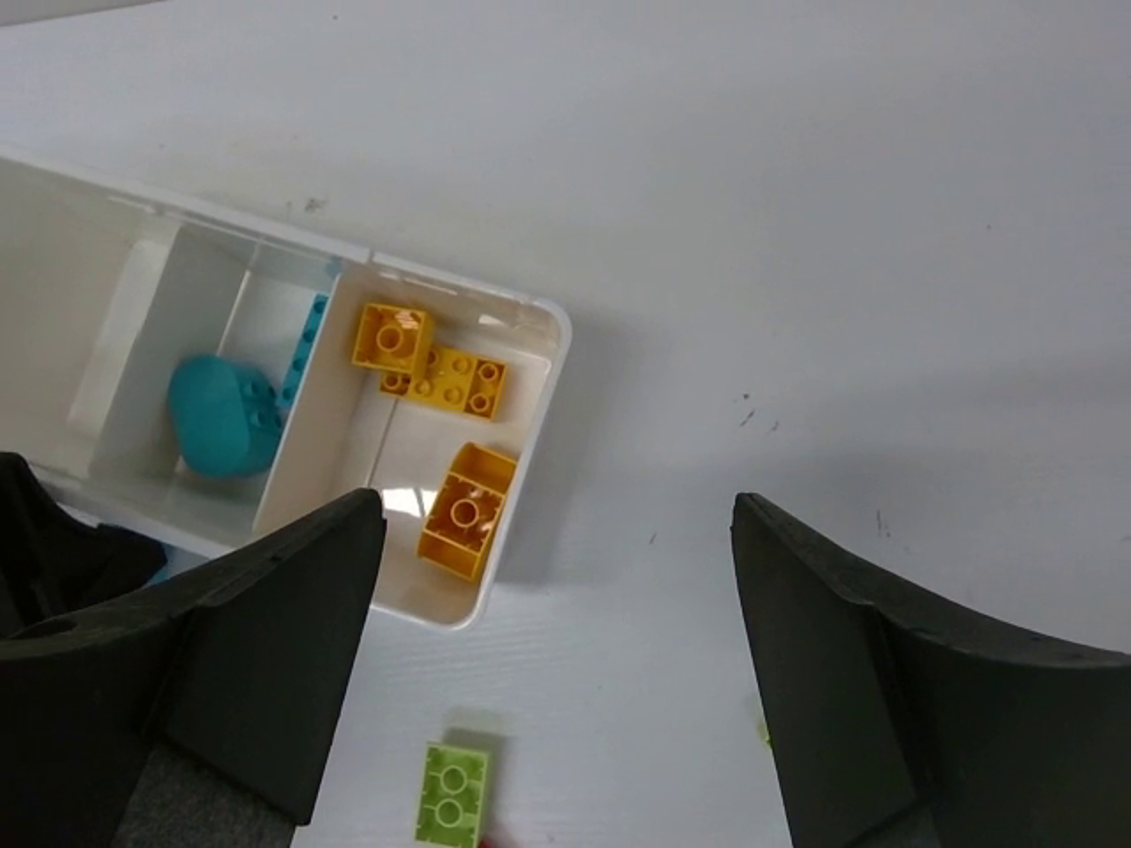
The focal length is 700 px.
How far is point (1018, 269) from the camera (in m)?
0.361
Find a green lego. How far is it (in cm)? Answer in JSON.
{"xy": [455, 794], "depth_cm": 33.8}
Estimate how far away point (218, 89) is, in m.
0.413
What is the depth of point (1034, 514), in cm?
34.7
